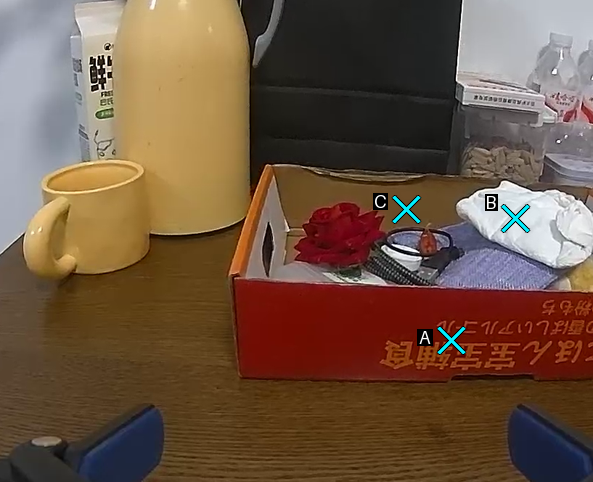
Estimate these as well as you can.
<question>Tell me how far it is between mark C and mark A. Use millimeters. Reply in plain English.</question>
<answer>About 226mm.</answer>
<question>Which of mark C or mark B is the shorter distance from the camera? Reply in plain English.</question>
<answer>Mark B is closest.</answer>
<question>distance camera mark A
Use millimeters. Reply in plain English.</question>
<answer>Estimated at 307mm.</answer>
